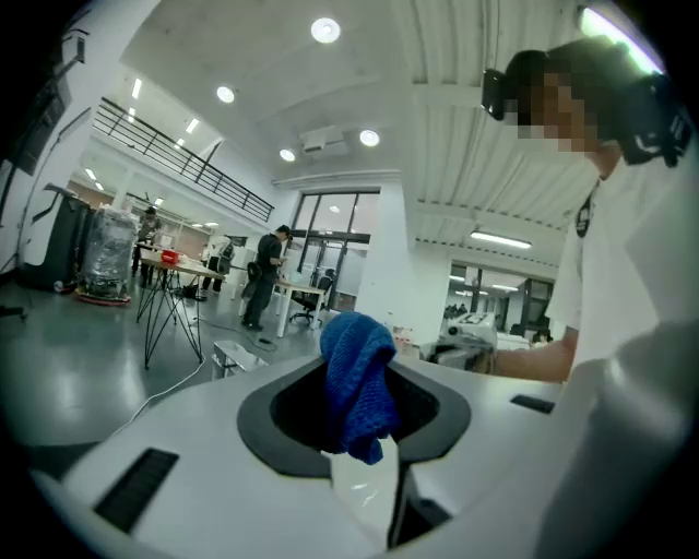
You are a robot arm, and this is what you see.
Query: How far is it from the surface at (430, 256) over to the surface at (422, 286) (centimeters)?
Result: Roughly 89.7 centimeters
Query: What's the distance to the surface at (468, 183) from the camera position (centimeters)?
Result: Roughly 180.5 centimeters
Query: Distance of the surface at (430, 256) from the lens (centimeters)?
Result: Roughly 432.2 centimeters
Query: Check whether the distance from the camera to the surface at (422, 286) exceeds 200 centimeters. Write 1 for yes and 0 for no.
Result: 1
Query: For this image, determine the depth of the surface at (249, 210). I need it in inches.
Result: Roughly 220.7 inches
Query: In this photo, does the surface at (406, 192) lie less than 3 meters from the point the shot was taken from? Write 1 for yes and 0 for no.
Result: 1
